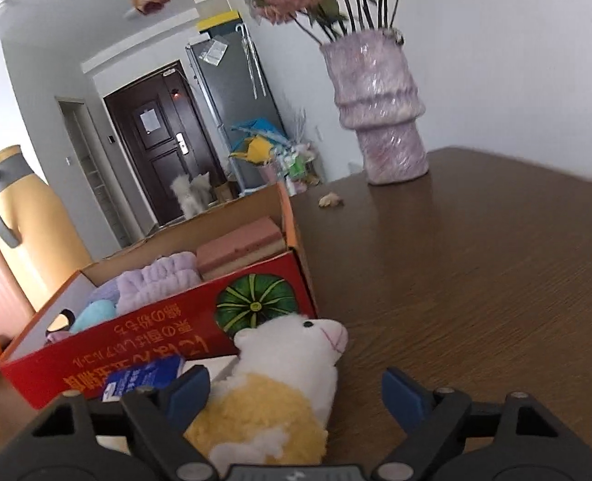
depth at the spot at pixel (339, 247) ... 0.368 m.
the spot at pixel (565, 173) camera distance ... 0.369 m.
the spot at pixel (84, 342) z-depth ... 0.223 m.
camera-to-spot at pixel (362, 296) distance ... 0.271 m.
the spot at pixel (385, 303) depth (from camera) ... 0.252 m.
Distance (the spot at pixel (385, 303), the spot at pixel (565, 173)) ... 0.368 m.
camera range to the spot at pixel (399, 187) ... 0.495 m.
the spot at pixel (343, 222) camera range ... 0.432 m.
